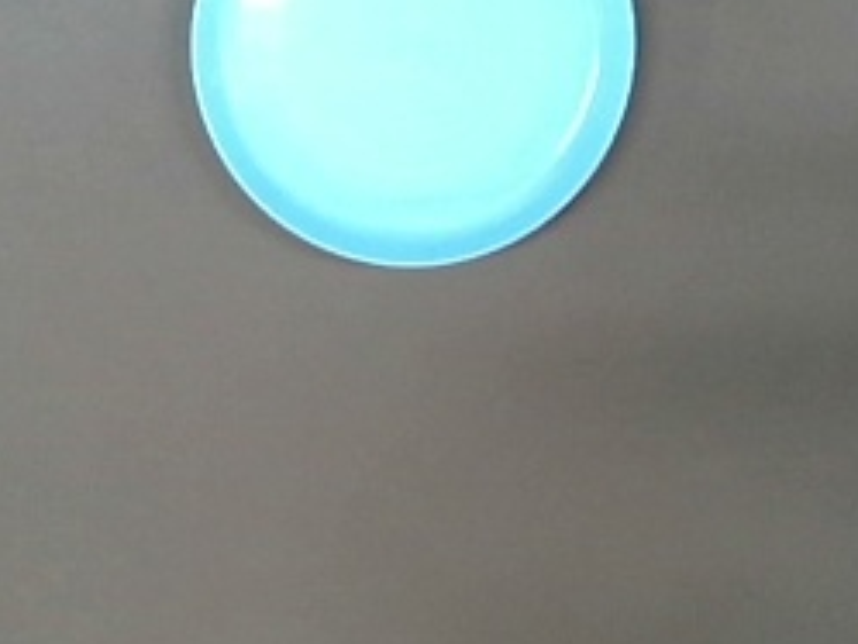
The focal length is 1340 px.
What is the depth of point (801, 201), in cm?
57.2
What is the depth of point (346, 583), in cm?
61.4
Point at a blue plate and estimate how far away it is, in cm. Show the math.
Location: (411, 8)
Edges: (194, 44), (632, 44)
Size in the image = 632 - 194 = 438 px
True size: about 18.3 cm
Depth = focal length * true size / size in the image = 1340 * 18.3 / 438 = 56.0 cm
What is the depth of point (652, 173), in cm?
57.6
